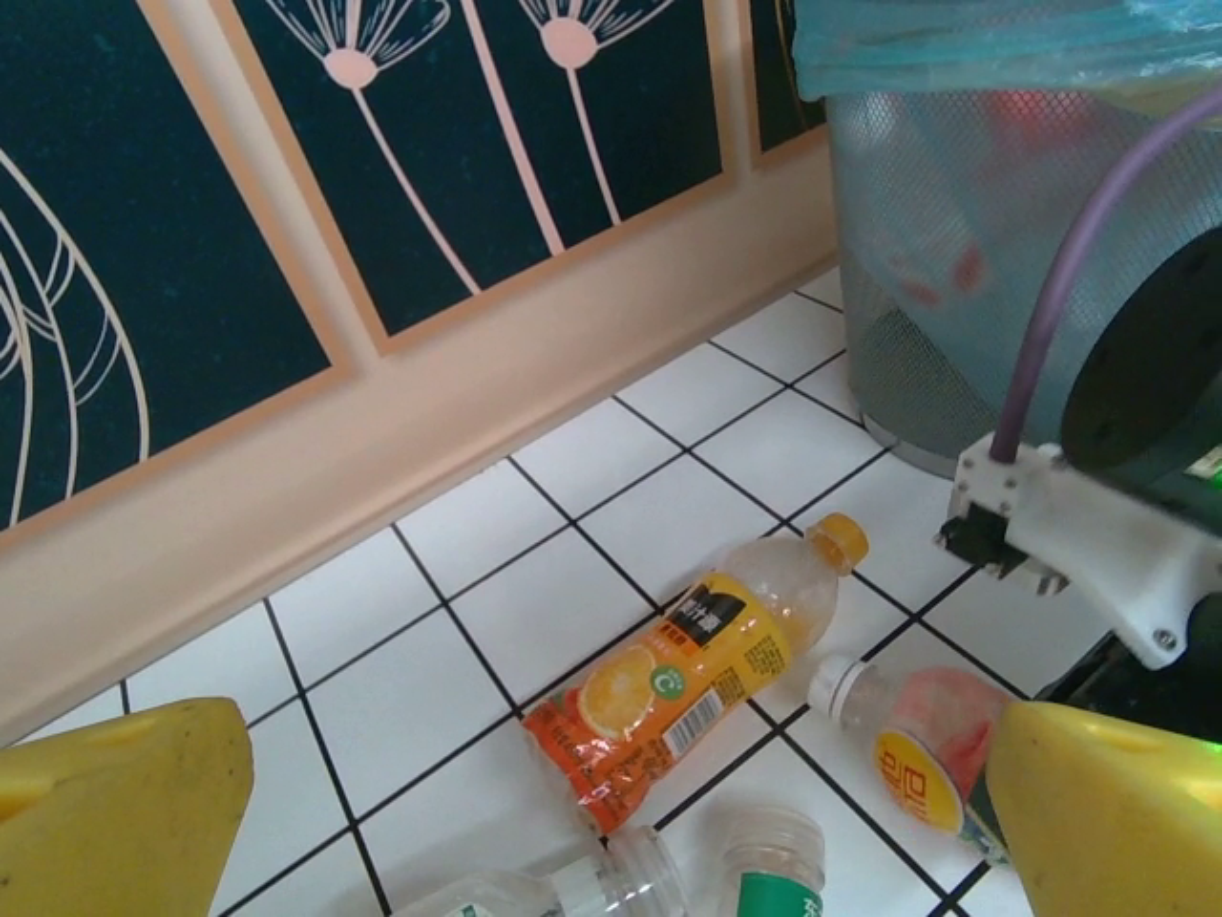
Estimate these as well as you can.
If the pink bottle at (x=923, y=725) were moved halfway toward the orange-label bottle at (x=617, y=730), would it then be right of the orange-label bottle at (x=617, y=730) in the camera's view? Answer: yes
If the orange-label bottle at (x=617, y=730) tows the pink bottle at (x=923, y=725) behind it, which way is the pair heading in the image, right or left? Answer: left
